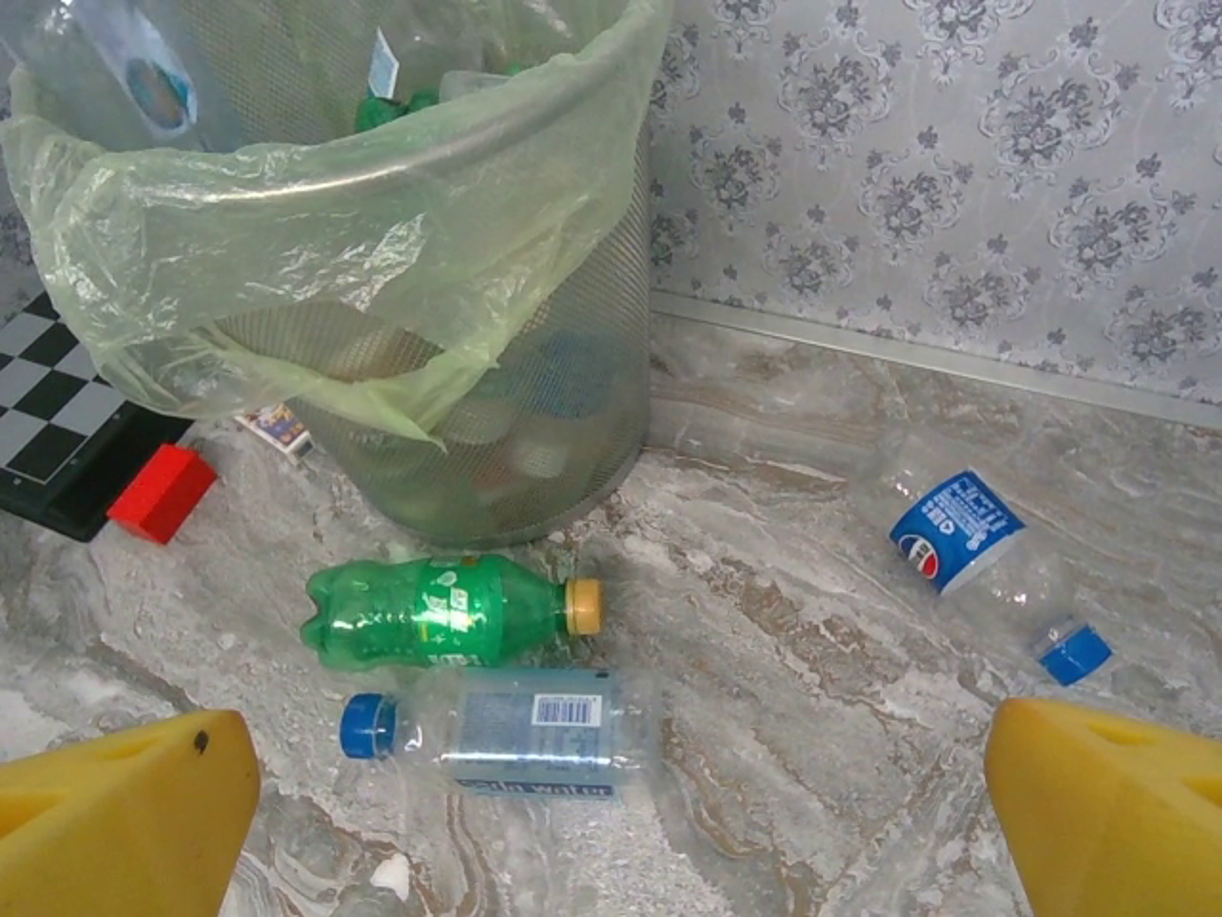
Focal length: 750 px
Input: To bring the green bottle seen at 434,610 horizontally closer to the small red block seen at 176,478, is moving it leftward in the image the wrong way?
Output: No.
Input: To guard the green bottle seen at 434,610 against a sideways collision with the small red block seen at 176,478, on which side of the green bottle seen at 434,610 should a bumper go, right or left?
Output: Left.
